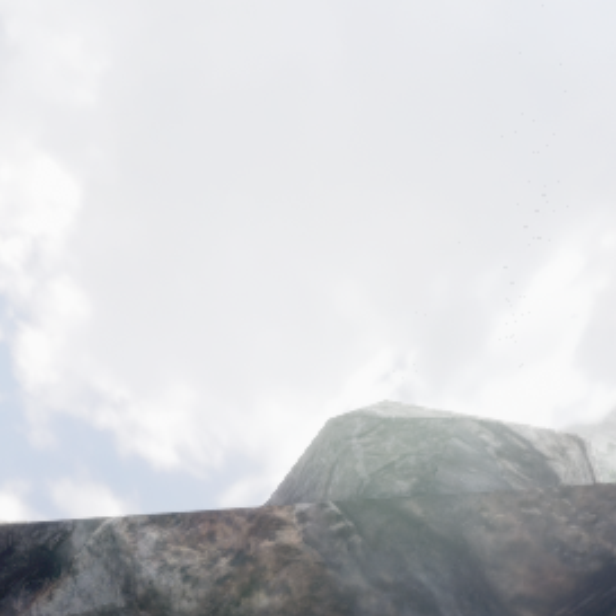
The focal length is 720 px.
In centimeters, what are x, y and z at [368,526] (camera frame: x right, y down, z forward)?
(7, 28, 98)

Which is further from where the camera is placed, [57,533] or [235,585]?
[57,533]

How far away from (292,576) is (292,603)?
3cm

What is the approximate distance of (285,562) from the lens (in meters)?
1.01

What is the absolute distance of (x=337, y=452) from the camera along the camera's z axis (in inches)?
47.5

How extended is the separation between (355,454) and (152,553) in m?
0.35

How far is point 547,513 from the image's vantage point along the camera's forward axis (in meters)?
0.91

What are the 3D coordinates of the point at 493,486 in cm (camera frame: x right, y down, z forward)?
(23, 24, 104)

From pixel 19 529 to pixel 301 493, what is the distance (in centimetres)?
49

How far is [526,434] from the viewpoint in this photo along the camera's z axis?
1.18 meters

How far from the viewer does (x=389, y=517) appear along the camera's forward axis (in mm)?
978

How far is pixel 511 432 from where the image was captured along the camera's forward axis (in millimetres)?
1164

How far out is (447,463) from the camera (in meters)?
1.09

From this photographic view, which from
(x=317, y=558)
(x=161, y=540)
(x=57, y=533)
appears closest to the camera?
(x=317, y=558)

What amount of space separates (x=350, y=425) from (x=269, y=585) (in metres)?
0.31

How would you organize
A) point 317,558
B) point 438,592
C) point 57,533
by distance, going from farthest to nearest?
point 57,533 → point 317,558 → point 438,592

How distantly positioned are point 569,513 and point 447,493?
0.18 meters

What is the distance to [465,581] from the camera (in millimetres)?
923

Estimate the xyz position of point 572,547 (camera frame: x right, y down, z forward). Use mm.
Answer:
(278, 265, 895)

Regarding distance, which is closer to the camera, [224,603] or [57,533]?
[224,603]

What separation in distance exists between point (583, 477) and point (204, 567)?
1.91 ft

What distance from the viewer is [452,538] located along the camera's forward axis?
0.94 metres

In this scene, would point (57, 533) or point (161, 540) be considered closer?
point (161, 540)
